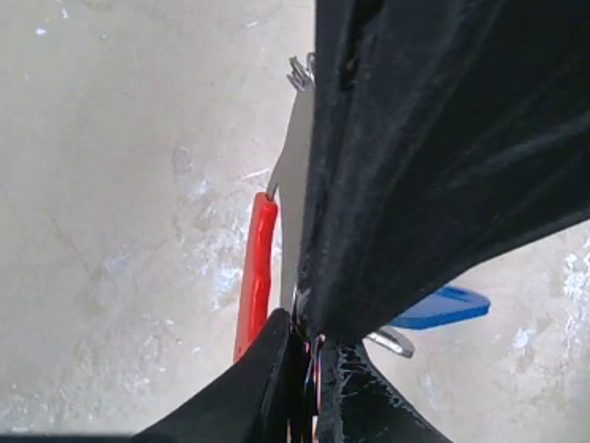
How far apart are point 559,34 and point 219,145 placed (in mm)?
375

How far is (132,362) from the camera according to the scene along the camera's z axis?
1.355 feet

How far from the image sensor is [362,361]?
0.361 ft

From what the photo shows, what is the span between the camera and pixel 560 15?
0.075 metres

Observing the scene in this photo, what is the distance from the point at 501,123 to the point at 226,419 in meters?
0.056

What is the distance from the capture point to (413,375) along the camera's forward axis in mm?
394

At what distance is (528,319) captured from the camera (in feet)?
1.295

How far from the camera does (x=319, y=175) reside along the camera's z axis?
0.313ft

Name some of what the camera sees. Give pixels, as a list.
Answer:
- blue tag (444, 307)

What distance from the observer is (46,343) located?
1.382ft

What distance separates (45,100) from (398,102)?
43.9 centimetres

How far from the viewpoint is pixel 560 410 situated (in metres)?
0.381

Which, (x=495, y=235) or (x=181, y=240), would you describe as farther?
(x=181, y=240)

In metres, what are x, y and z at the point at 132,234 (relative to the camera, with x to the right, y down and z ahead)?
(-0.110, 0.009, 0.432)

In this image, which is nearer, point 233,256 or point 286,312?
point 286,312

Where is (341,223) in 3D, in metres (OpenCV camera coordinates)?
(0.007, 0.000, 0.092)

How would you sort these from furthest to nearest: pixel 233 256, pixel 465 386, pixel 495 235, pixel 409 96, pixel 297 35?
1. pixel 297 35
2. pixel 233 256
3. pixel 465 386
4. pixel 495 235
5. pixel 409 96

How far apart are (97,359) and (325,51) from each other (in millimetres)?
374
